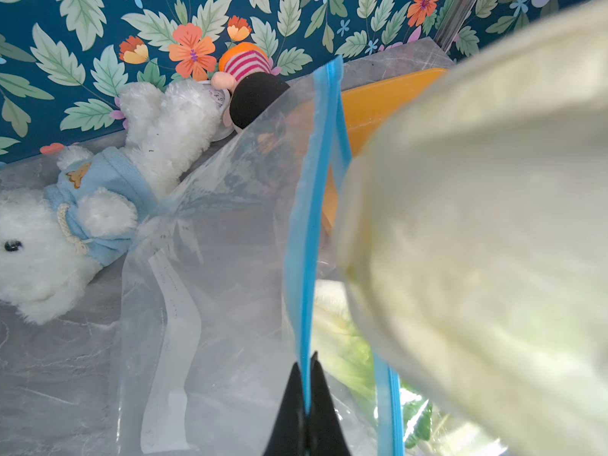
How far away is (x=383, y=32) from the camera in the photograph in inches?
21.74

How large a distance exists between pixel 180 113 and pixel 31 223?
7.00 inches

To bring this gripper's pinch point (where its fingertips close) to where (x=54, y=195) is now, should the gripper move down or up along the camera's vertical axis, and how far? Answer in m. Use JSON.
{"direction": "up", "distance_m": 0.084}

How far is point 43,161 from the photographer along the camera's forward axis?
39.5 cm

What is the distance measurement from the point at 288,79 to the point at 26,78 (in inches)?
15.39

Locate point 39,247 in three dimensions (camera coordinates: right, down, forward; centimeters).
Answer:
(-26.4, 1.9, 26.1)

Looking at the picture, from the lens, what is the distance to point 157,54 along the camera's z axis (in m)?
0.388

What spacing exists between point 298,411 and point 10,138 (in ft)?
1.814

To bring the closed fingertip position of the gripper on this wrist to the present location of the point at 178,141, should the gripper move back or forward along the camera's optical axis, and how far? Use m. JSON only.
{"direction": "forward", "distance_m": 0.209}

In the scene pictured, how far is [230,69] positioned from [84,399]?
448 millimetres

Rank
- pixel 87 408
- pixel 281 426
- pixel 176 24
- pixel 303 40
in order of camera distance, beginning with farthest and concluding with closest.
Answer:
pixel 303 40
pixel 176 24
pixel 87 408
pixel 281 426

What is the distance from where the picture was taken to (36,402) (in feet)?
0.932

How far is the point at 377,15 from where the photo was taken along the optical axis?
20.18 inches

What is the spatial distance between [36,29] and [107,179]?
0.666ft

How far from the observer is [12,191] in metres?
0.261

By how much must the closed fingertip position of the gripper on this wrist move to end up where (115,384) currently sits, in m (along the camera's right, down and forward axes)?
(-0.219, 0.118, 0.202)

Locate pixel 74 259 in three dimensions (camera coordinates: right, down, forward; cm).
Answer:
(-24.3, 3.1, 27.7)

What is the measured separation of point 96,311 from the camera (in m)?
0.323

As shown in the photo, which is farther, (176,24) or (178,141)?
(176,24)

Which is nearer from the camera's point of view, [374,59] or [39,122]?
[39,122]

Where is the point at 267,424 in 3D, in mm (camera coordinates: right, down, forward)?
(-41, 212, 292)

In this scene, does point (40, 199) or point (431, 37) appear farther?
point (431, 37)

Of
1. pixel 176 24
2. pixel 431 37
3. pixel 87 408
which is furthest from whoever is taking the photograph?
pixel 431 37

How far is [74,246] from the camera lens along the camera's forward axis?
27.5 centimetres

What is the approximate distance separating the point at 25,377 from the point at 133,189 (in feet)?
0.762

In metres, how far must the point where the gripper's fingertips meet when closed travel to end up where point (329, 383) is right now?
0.242

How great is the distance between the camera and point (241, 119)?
1.220 feet
